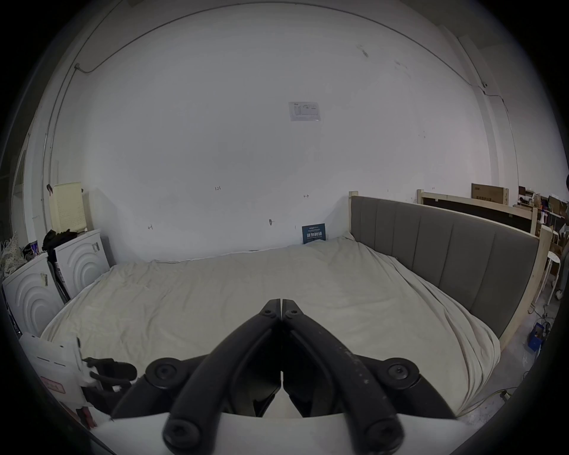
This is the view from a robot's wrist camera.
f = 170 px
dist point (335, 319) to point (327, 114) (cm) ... 130.7
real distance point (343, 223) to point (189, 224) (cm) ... 116.7
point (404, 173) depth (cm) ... 124.2
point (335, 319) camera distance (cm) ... 46.2
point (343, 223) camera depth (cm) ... 126.6
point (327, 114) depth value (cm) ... 106.3
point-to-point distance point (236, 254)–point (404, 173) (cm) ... 159.7
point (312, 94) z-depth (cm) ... 101.1
